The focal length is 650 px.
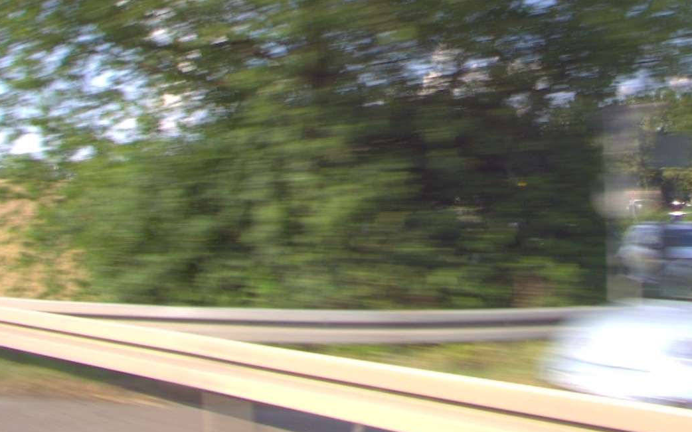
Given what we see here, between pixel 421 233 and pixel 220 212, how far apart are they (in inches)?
123

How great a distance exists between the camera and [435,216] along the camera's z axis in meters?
8.63

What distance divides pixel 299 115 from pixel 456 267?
111 inches

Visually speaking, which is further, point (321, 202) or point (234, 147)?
point (234, 147)

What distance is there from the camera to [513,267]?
8.58 meters

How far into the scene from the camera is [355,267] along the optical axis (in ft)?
25.9

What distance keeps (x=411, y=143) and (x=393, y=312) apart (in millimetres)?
2360

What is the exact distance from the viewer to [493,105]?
827 cm

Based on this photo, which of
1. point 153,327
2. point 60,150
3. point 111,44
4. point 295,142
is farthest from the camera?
point 60,150

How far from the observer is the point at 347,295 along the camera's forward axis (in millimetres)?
7876

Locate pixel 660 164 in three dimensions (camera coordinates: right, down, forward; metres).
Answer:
(4.95, -0.77, 9.64)

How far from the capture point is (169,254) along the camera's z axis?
8818 millimetres

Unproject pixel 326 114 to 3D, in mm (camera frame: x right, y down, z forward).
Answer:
(-209, -1150, 7787)

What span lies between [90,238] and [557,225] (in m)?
6.20

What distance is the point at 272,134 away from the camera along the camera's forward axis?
27.4 ft

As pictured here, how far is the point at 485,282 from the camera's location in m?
8.60

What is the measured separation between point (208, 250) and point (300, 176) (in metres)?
1.66

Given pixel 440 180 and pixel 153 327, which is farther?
pixel 440 180

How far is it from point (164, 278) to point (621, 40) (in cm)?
635

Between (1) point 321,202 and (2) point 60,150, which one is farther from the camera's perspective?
(2) point 60,150

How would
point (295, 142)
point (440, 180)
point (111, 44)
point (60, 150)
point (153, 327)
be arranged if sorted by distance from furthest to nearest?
point (60, 150) → point (111, 44) → point (440, 180) → point (295, 142) → point (153, 327)

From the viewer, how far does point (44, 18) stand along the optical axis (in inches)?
396

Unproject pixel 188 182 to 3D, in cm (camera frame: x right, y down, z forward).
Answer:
(-195, -41, 871)
